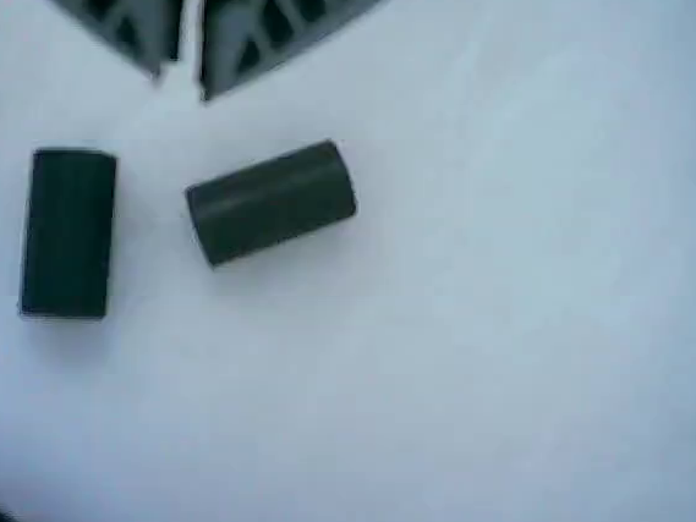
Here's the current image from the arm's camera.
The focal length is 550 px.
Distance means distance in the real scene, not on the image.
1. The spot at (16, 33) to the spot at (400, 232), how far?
Around 0.229m.
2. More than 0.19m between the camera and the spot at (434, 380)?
Yes.
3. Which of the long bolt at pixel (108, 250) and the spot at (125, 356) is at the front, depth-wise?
Not visible.
